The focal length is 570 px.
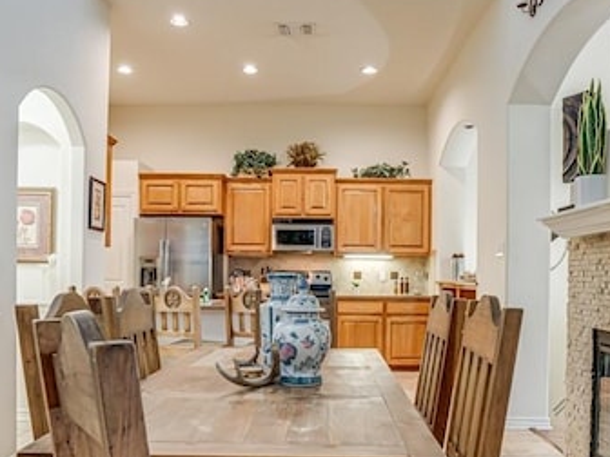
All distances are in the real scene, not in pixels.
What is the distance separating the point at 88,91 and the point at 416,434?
381 cm

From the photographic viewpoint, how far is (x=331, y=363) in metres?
2.16

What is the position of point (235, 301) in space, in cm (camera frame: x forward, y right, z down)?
(392, -47, 51)

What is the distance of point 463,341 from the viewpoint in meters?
1.65

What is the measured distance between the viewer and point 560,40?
3458 millimetres

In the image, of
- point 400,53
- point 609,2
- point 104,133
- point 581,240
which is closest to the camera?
point 581,240

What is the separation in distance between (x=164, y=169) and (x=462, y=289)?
4.01 m

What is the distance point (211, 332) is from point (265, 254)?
125cm

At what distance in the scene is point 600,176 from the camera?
2.43 meters

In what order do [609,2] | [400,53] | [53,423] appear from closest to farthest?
1. [53,423]
2. [609,2]
3. [400,53]

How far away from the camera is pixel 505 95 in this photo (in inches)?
159

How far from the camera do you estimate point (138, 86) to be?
6585 mm

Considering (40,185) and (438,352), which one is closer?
(438,352)

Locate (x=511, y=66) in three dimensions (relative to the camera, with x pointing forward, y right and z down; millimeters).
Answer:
(3966, 1419, -1104)

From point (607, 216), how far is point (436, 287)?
4.52 m

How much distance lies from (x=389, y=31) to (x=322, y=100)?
7.06 ft

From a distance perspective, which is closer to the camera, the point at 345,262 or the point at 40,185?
the point at 40,185

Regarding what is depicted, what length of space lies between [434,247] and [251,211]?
2.19m

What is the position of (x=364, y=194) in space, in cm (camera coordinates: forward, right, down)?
(679, 71, -38)

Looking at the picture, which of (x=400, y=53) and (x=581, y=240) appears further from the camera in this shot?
(x=400, y=53)

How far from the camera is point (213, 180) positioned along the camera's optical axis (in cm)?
680

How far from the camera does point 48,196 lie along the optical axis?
504 centimetres

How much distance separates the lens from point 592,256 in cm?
246
